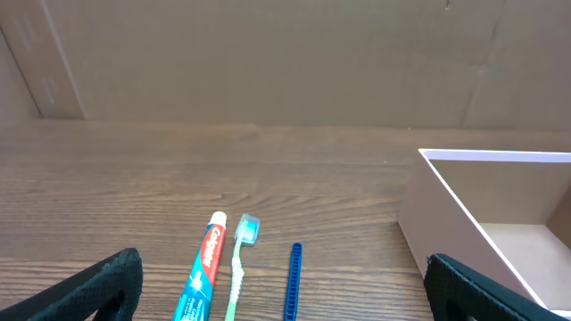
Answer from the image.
1. How far are the gripper fingertips from the toothpaste tube located at (205, 273)? Give it in centimeters. Just the number.
20.4
2. How far must you still advance to be level with the container located at (446, 201)? Give it in centimeters. Just the number.
14.6
3. Can you tell how far the toothbrush located at (238, 262) is from the camera? Give it in centimeters. Just the number.
29.5
4. Are my finger tips less than 49 cm off from the razor located at (293, 281)?
Yes.
5. how far is the container located at (446, 201) off the gripper centerline, left or right? Give it in centimeters. Just the number. Positive means right.
14.4
